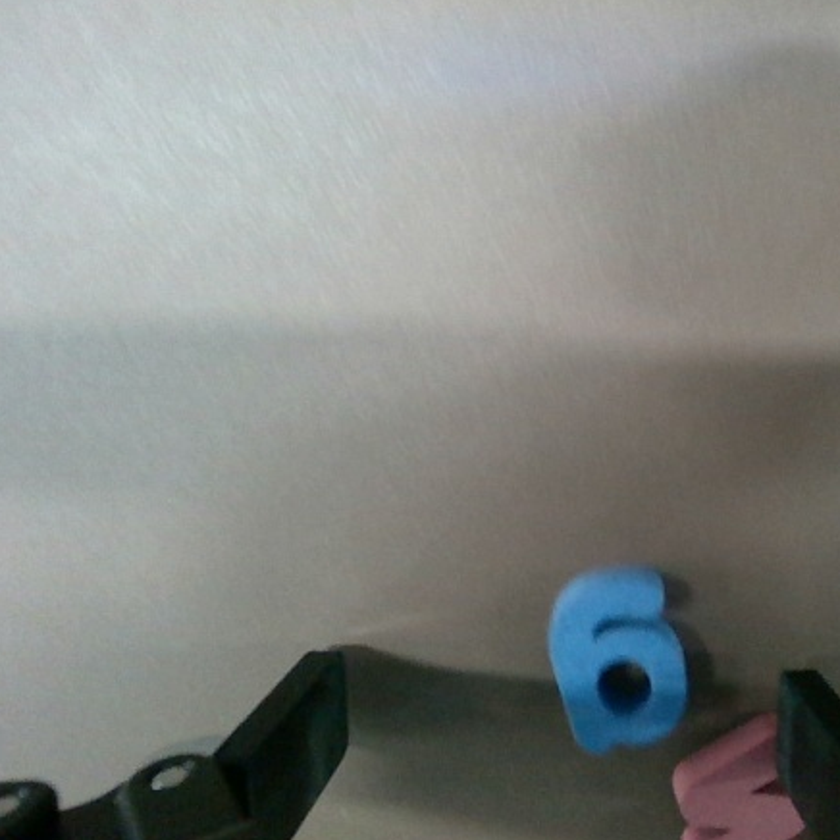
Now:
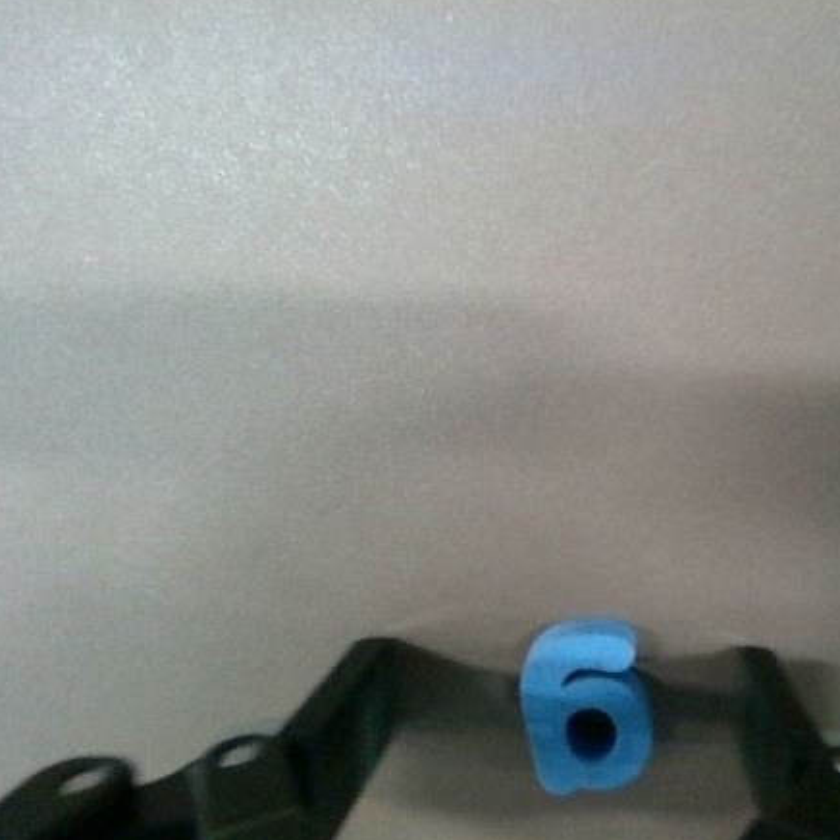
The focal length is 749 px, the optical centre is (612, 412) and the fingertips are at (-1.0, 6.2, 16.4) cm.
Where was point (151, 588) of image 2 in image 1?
[140, 607]
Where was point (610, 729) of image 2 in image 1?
[643, 680]
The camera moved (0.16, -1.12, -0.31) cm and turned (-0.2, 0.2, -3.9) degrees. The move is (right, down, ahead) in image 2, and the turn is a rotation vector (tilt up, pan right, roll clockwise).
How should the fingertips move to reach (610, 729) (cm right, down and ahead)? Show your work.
In image 1: (643, 680)
Lens distortion: small
Corrected for the turn = (643, 680) rotated by (0.2, -0.2, 3.9) degrees = (622, 678)
Shift in y = 678 - 729 = -51 px
Pixels from centre = 678 - 412 = 266 px
Depth = (focal length * move down - pixels from centre * move ahead) / shift = (749 * (-1.12) - 266 * (-0.31)) / (-51) = (-838.88 - (-82.46)) / (-51) = -756.42 / (-51) = 14.8 cm
Right of the camera = (x - centre x) * depth / focal length = (610 - 612) * 14.8 / 749 = 0.0 cm
Down from the camera = (y - centre y) * depth / focal length = (729 - 412) * 14.8 / 749 = 6.3 cm
From the fingertips = (right, down, depth) - fingertips = (0.0, 6.3, 14.8) - (-1.0, 6.2, 16.4) = (1.0, 0.1, -1.6) cm
Between the fingers? yes
